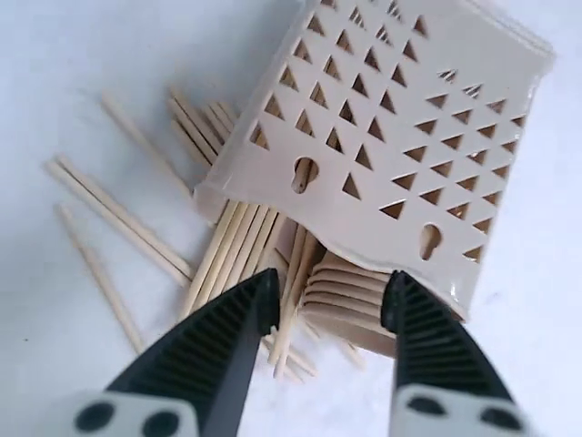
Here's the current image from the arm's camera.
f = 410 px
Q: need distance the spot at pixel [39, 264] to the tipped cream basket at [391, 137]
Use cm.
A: 20.4
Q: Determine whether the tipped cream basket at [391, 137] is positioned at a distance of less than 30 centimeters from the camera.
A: Yes
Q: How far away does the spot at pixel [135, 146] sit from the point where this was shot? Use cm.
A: 24.8
